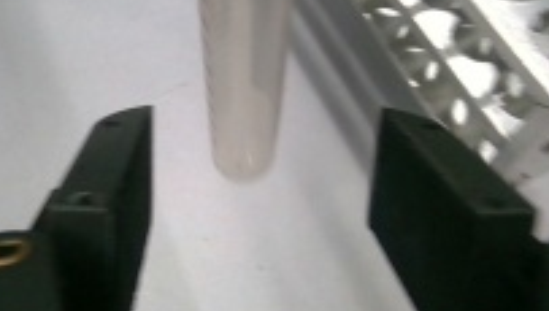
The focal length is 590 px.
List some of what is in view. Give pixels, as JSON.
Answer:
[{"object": "tube", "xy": [247, 28]}]

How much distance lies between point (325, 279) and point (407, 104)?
0.255ft

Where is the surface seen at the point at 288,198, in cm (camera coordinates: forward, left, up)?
(22.4, -0.4, -1.6)

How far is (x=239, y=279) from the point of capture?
8.34 inches

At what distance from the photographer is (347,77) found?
0.24 meters

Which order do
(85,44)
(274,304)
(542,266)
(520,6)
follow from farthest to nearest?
(85,44) > (274,304) > (520,6) > (542,266)

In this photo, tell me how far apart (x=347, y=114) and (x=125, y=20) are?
0.11 metres

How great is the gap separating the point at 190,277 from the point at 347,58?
0.11 m

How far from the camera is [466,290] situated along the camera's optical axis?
0.08 m

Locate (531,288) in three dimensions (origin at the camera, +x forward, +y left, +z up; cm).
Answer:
(7.6, -3.0, -1.6)

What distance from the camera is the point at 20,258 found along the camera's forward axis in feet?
0.21

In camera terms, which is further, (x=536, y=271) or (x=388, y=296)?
(x=388, y=296)

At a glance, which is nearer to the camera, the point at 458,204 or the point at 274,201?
the point at 458,204

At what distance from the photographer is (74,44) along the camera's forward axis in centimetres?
25.0

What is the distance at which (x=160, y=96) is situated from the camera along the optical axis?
240 mm

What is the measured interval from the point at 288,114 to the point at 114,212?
0.17 m

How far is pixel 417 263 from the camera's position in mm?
93

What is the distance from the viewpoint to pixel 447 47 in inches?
7.70
